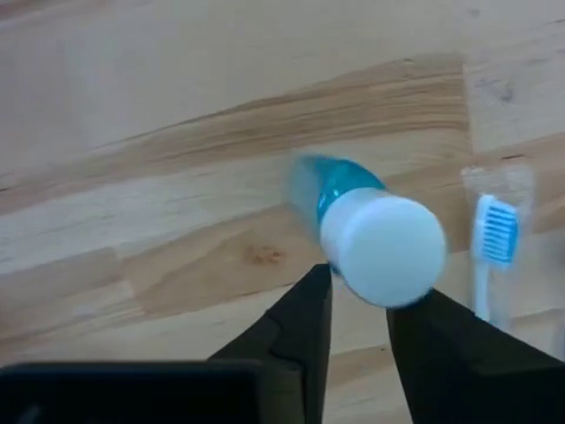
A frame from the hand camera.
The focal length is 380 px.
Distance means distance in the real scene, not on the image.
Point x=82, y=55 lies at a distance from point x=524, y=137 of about 18.3 cm.
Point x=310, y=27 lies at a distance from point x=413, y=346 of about 12.2 cm.
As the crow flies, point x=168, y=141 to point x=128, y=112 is 1.9 cm.
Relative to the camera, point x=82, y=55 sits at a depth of 16.0 cm.
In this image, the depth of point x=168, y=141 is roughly 16.9 cm.
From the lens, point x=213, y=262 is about 18.8 cm away.
